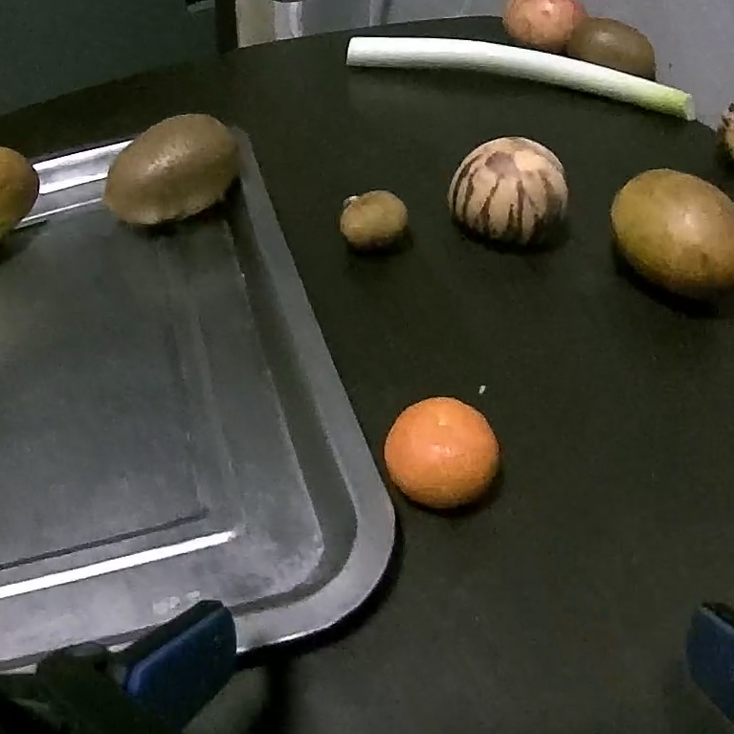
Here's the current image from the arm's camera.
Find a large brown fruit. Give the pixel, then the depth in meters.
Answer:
(683, 232), 0.277m
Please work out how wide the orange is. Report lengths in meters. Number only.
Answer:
0.035
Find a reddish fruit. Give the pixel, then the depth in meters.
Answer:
(544, 14), 0.471m
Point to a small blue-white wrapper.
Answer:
Not in this picture
